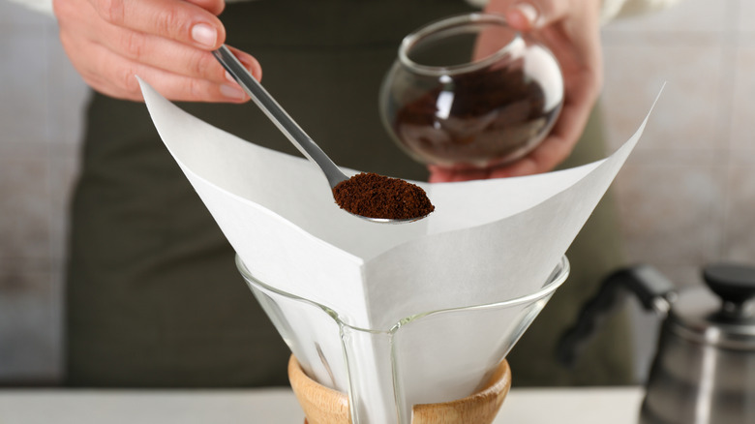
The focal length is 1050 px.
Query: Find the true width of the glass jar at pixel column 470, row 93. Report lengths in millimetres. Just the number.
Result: 81
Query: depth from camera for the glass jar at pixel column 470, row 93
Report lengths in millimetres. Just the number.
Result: 460
